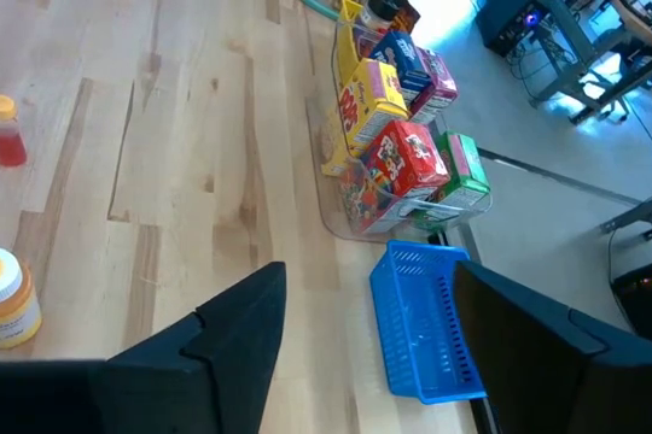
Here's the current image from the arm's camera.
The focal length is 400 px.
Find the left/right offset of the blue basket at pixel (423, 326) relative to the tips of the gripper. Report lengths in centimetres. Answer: Right: 7.9 centimetres
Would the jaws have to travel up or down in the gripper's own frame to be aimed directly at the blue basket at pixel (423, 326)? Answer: Down
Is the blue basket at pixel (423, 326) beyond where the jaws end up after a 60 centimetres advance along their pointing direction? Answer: No
